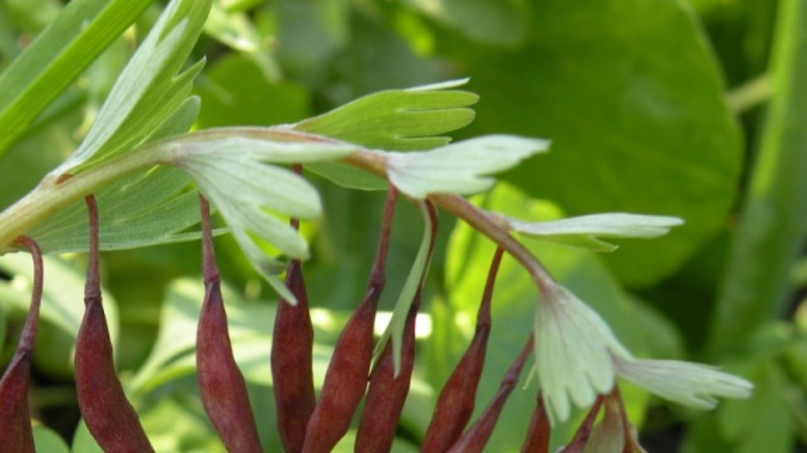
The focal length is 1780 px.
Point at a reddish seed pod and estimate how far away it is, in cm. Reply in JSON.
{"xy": [232, 393], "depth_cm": 12.3}
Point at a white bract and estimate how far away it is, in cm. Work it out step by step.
Position in the image: (605, 359)
Edges: (534, 334), (751, 393)
Apparent size = sqrt((751 - 534)**2 + (393 - 334)**2) = 225 px
True size ~ 1.5 cm
Distance from the camera = focal length * true size / apparent size = 1780 * 1.5 / 225 = 11.9 cm
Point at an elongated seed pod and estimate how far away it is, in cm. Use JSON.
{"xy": [13, 442], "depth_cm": 12.5}
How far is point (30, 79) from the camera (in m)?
0.165
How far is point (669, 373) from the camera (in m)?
0.118
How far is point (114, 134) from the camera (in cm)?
12.6
